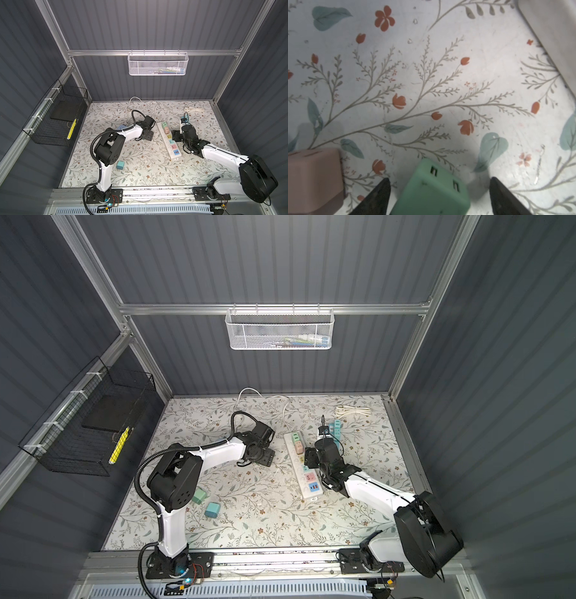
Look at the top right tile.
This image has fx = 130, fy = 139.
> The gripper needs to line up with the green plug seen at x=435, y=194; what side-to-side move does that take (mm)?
left: 2
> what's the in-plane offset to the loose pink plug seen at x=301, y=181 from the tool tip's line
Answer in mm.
left: 88, up: 15
